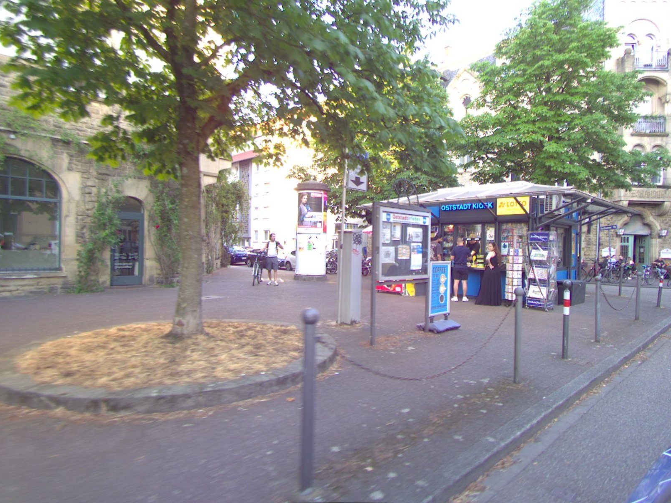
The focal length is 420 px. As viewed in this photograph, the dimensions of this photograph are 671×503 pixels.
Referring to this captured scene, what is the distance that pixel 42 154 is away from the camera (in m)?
10.9

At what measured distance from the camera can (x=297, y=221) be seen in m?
18.0

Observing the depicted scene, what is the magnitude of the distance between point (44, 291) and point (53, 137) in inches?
154

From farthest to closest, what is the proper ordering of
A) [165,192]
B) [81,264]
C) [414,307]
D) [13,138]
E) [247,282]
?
[247,282], [165,192], [81,264], [13,138], [414,307]

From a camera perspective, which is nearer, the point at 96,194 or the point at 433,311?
the point at 433,311

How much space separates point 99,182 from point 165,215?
2.00 m

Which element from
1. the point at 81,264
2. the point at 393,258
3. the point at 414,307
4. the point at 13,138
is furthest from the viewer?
the point at 81,264

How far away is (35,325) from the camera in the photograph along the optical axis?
7.13 meters

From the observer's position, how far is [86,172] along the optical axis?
38.5ft

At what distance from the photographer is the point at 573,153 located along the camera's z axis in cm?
1385

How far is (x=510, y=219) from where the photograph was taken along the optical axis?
10.7m

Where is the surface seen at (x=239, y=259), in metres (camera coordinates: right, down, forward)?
(-7.44, 0.57, 32.40)

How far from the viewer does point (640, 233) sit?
85.1 ft

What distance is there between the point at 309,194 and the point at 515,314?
10781 millimetres

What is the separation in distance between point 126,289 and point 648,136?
27.9 meters

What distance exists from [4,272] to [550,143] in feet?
52.7

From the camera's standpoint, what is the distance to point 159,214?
13.1 m

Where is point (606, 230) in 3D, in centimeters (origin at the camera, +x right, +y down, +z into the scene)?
(1635, -121, 2485)

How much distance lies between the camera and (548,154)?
1421cm

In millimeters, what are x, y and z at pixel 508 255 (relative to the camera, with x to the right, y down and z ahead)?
(4361, 84, 10409)

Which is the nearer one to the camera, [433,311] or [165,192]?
[433,311]

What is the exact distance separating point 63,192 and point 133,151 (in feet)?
21.9
